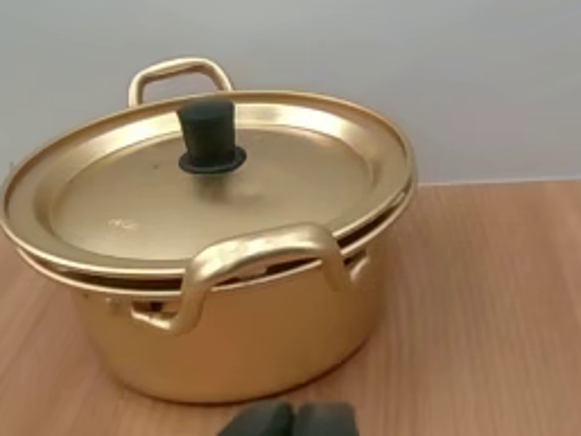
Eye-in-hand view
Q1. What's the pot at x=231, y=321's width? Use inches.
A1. 6.2

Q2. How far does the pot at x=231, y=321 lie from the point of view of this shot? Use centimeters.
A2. 31.8

